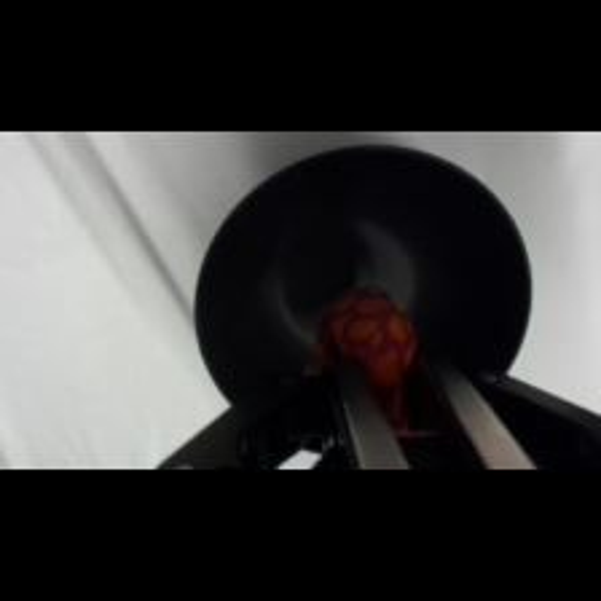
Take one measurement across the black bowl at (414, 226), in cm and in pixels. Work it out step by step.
Physical span ≈ 16.1 cm
Edge pixels: (200, 285), (523, 249)
Span in pixels = sqrt((523 - 200)^2 + (285 - 249)^2) = 325 px
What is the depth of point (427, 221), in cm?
19.4
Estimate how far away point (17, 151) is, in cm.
19.5
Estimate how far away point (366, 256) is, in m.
0.220
